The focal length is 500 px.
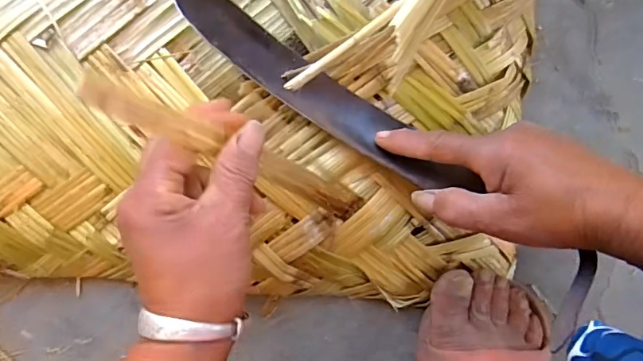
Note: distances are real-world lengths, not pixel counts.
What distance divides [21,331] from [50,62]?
213mm

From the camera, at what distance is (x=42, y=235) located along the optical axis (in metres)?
0.36

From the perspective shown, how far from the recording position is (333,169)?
34.7 cm

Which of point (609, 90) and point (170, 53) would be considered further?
point (609, 90)

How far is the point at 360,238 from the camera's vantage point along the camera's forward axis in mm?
365

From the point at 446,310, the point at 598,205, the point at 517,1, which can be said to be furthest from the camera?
the point at 446,310

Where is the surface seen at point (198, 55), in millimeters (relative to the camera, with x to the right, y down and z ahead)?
(-91, -92, 368)

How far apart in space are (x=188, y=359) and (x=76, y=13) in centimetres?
25.9

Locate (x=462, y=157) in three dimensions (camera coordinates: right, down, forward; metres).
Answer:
(0.086, -0.014, 0.305)

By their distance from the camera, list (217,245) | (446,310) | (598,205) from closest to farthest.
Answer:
(217,245), (598,205), (446,310)

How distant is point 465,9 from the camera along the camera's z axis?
33.5cm

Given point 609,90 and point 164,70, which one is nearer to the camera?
point 164,70

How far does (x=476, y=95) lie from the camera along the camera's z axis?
0.36 m

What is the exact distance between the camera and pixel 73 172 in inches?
14.10

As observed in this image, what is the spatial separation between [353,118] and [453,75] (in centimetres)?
7.5

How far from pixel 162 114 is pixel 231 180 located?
48 millimetres

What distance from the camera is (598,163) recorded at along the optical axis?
11.23 inches

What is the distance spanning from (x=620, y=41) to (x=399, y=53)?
25.9 cm

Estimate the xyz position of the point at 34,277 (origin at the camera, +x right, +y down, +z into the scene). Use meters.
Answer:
(-0.218, 0.073, 0.379)

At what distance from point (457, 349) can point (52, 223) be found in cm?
31.5

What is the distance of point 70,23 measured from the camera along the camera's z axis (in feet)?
1.16

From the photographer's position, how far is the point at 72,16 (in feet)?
1.17

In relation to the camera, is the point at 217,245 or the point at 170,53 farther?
the point at 170,53
